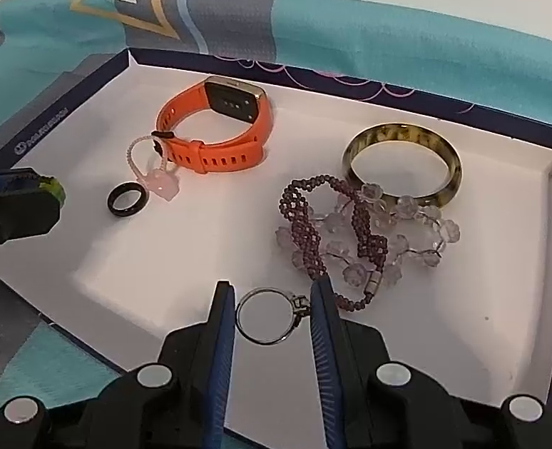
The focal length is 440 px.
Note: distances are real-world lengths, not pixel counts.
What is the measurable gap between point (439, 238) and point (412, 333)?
4.6 centimetres

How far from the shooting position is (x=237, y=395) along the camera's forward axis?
155mm

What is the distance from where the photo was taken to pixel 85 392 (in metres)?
0.16

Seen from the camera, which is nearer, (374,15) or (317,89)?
(317,89)

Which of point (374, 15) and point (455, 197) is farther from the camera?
point (374, 15)

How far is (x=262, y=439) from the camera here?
0.468 ft

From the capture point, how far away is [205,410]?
76 mm

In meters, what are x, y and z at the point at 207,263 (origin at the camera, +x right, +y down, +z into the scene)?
(-0.031, 0.018, 0.196)

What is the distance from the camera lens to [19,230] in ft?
0.46

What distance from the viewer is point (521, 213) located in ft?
0.64

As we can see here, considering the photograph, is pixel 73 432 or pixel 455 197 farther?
pixel 455 197

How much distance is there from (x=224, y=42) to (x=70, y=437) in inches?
12.82

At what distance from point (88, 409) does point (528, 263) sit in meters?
0.18

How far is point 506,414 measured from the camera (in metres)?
0.07

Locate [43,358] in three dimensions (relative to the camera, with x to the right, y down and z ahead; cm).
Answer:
(-10.3, 6.2, 17.0)

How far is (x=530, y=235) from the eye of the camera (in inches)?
7.27

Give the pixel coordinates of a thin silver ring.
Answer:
(264, 316)

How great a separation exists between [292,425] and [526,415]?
0.316 feet
